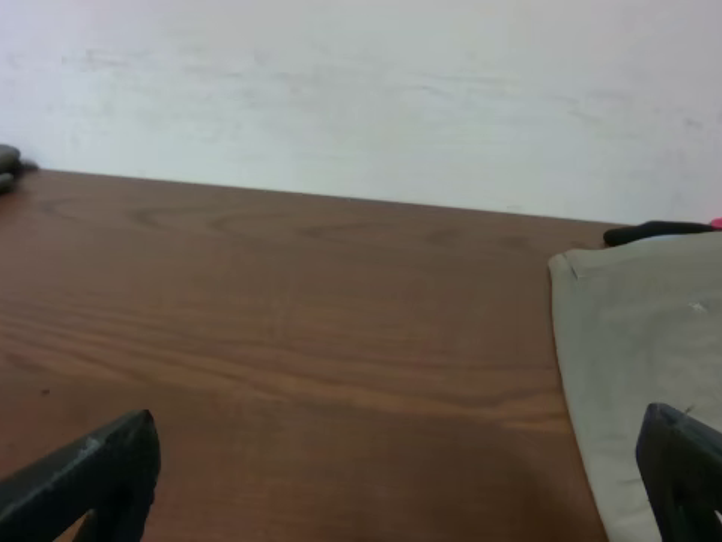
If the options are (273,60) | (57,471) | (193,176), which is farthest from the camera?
(193,176)

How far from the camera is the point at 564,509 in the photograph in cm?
26.2

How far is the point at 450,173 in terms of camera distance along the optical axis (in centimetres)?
57.7

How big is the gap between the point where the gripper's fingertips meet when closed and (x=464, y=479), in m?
0.21

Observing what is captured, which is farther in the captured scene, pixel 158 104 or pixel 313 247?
pixel 158 104

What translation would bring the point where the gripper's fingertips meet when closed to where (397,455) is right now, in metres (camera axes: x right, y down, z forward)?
(0.016, 0.076, 0.198)

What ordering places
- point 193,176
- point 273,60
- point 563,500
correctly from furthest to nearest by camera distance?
1. point 193,176
2. point 273,60
3. point 563,500

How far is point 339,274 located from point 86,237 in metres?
0.27

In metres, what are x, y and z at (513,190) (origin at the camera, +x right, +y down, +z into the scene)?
(0.184, -0.097, 0.576)

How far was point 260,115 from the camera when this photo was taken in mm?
579

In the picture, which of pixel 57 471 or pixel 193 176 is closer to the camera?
pixel 57 471

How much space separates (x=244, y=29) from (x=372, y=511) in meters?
0.49

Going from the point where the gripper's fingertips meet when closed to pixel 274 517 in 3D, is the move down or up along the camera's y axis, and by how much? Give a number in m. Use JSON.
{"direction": "down", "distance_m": 0.095}

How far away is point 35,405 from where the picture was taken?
322 millimetres

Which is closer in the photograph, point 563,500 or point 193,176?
point 563,500

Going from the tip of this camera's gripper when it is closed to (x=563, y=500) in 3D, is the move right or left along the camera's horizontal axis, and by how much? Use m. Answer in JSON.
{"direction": "right", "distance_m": 0.108}

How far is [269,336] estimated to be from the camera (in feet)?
1.27

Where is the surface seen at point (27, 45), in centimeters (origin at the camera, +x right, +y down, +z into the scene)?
(-38.3, -26.0, 58.4)

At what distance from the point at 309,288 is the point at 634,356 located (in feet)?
0.88

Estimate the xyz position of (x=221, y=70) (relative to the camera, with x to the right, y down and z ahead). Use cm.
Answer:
(-15.6, -22.7, 56.0)

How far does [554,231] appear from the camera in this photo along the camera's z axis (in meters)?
0.56

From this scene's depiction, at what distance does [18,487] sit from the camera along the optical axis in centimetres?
6.9

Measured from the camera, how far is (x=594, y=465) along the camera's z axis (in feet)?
0.92

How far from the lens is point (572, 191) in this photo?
1.849ft

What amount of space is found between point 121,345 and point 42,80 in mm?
415

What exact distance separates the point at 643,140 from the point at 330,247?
0.37 metres

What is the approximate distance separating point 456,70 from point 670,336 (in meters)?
0.34
